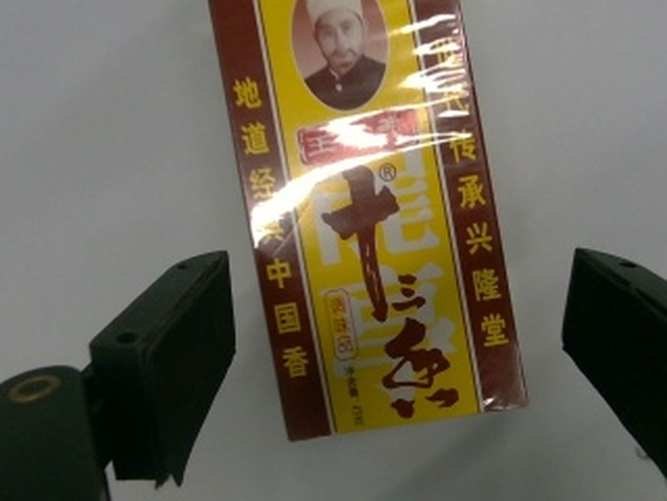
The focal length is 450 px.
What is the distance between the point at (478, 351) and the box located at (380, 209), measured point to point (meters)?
0.041 meters
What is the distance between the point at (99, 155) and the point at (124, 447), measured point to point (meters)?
0.099 meters
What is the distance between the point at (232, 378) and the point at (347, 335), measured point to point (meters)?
0.047 meters
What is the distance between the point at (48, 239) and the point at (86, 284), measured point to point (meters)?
0.018 meters
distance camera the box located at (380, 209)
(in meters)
0.106 meters
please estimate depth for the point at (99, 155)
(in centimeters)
13.8 centimeters
